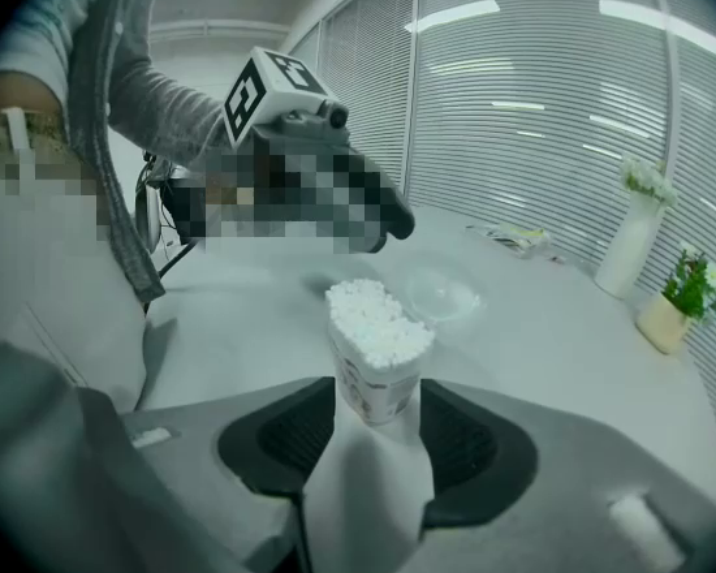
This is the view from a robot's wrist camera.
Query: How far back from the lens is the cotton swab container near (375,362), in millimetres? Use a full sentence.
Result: From where the picture was taken, the cotton swab container near (375,362) is about 83 millimetres away.
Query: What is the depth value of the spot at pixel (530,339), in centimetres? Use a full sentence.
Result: The range from the camera to the spot at pixel (530,339) is 17.5 centimetres.
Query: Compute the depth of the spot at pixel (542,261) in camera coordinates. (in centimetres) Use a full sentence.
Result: Seen from the camera, the spot at pixel (542,261) lies at a depth of 37.1 centimetres.
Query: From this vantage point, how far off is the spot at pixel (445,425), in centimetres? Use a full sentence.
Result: The spot at pixel (445,425) has a depth from the camera of 7.2 centimetres.
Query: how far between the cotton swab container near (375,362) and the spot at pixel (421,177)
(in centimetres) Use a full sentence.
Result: In the real scene, the cotton swab container near (375,362) and the spot at pixel (421,177) are separated by 107.3 centimetres, point to point.
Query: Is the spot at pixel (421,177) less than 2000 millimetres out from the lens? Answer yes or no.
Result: Yes
